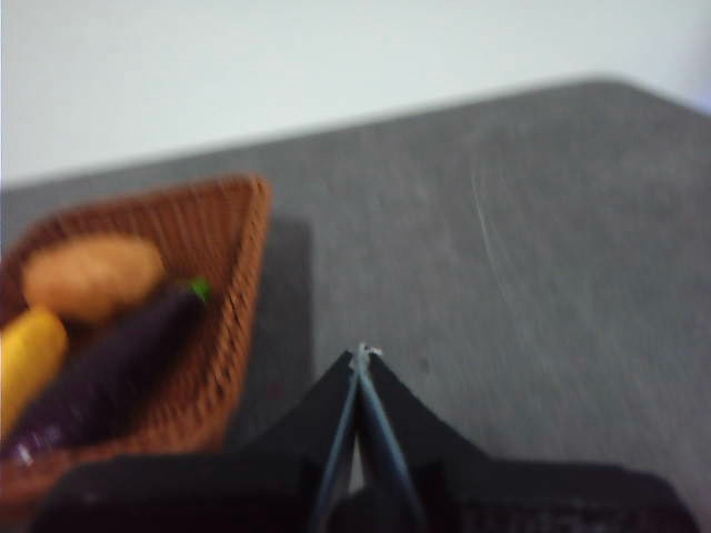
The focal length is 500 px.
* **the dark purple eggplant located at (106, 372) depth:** 266 millimetres.
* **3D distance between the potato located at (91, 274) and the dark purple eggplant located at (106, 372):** 93 millimetres.
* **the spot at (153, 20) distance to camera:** 631 millimetres.
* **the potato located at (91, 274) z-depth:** 331 millimetres.
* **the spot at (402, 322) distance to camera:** 338 millimetres.
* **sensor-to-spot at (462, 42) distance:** 690 millimetres.
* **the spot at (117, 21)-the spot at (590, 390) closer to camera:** The spot at (590, 390).
